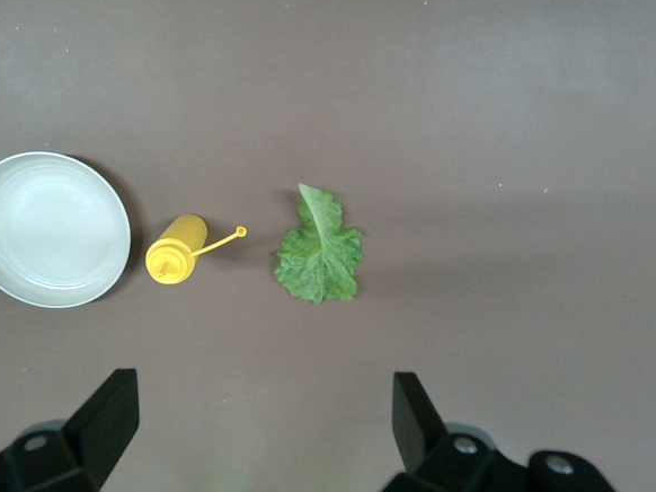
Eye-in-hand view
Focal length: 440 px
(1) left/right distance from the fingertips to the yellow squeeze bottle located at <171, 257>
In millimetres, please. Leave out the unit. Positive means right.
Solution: -108
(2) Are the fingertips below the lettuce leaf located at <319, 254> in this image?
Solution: yes
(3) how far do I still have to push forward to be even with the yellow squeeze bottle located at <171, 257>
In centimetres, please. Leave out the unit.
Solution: 25.9
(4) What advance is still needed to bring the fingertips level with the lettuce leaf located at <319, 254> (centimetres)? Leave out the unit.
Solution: 39.8
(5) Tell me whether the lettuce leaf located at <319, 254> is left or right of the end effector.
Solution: right
